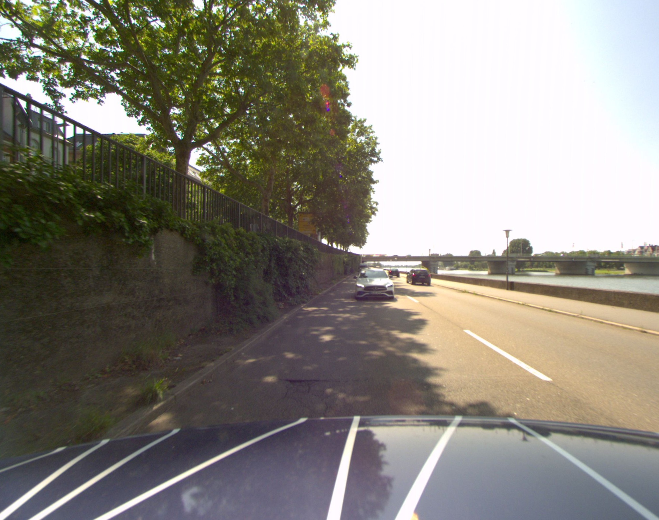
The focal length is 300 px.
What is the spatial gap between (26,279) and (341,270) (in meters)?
39.9

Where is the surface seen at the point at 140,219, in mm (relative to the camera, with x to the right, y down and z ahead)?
(-2455, -533, 4244)

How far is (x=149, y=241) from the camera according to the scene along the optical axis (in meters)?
5.10

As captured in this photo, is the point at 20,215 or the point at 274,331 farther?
the point at 274,331

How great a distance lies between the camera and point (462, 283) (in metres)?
27.2

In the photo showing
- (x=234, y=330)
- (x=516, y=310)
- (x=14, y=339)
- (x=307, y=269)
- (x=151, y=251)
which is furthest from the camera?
(x=307, y=269)

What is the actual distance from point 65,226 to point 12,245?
589 millimetres

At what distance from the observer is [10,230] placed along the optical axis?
9.61 feet

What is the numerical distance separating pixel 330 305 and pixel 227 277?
632 cm

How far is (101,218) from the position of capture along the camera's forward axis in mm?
4013

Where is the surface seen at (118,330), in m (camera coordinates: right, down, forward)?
(-2.98, 1.01, 4.59)

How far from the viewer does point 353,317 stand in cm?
975

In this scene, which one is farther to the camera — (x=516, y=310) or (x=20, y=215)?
(x=516, y=310)

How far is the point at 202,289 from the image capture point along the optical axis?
270 inches

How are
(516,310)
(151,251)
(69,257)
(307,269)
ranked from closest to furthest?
(69,257)
(151,251)
(516,310)
(307,269)

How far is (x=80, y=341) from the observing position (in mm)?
4013

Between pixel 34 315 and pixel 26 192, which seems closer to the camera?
pixel 26 192

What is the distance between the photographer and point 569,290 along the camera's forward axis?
14.2 meters

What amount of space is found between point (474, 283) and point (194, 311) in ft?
76.6

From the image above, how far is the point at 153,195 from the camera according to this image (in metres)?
5.70

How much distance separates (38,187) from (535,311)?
1369 centimetres

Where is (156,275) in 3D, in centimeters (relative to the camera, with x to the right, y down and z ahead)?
(-292, 27, 548)

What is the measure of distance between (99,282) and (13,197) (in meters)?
1.78
